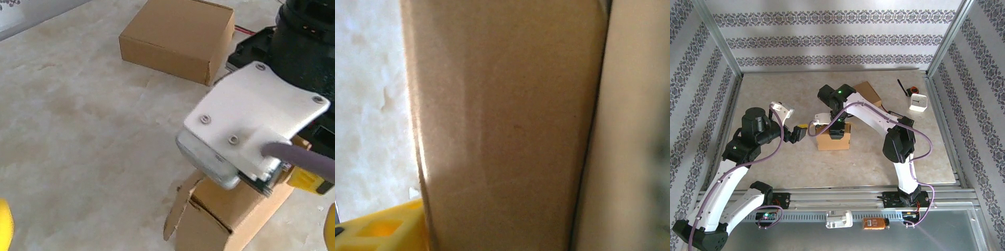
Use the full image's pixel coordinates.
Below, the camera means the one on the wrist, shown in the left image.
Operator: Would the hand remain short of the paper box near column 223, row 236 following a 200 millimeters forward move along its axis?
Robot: no
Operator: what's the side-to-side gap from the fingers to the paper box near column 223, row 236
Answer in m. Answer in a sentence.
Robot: The horizontal offset in the image from the tool tip to the paper box near column 223, row 236 is 0.040 meters to the right.
